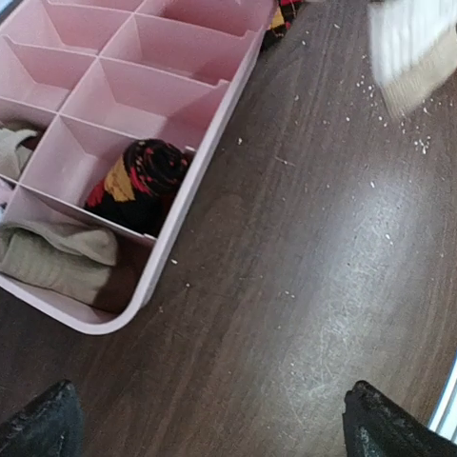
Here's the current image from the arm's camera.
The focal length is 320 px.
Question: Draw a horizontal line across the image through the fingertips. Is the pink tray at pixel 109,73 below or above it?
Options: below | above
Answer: above

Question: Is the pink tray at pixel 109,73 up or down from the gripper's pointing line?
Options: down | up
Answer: up

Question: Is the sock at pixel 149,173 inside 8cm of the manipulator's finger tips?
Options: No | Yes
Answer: No

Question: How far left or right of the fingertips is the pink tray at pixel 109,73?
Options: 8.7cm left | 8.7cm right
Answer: 8.7cm left

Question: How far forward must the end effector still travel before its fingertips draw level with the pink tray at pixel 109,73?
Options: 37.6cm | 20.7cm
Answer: 20.7cm

